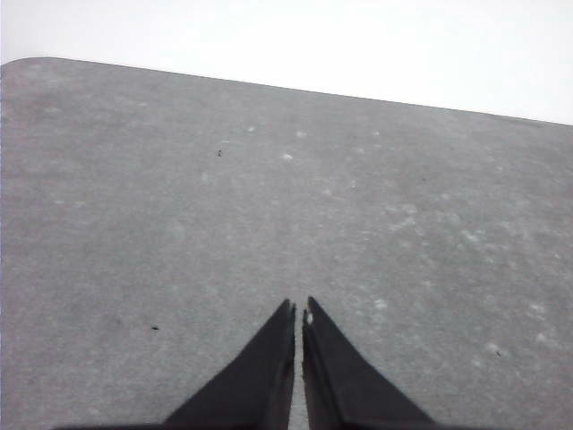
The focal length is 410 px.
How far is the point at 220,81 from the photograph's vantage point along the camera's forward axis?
27.01 inches

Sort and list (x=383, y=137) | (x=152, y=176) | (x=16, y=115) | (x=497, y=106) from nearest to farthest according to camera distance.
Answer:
(x=152, y=176) < (x=16, y=115) < (x=383, y=137) < (x=497, y=106)

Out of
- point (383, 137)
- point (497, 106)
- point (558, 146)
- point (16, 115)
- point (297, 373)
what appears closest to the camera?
point (297, 373)

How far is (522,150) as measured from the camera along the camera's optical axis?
60.7 centimetres

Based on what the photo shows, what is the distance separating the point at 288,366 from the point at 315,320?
0.02 meters

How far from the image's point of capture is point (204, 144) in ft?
1.55

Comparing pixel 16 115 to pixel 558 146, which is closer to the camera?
pixel 16 115

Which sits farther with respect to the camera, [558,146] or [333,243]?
[558,146]

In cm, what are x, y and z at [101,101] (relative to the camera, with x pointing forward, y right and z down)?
(53.3, -25.6, -14.7)

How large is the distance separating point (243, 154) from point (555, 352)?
344 mm

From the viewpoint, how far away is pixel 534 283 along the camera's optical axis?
1.119ft

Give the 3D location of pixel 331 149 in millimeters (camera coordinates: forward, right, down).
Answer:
(513, 42, -82)

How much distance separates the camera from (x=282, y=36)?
65.6 cm

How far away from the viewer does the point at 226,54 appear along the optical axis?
66.8 cm

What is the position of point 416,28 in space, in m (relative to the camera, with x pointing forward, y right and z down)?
(0.654, 0.190, -0.298)

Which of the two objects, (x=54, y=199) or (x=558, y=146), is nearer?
(x=54, y=199)

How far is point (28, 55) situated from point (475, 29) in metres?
0.72

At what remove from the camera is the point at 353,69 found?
68.8 cm

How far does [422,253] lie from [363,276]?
0.07m

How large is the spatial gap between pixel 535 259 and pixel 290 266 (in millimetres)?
228

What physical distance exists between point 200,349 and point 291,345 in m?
0.16

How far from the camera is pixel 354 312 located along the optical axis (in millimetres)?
283

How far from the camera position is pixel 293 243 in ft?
1.11
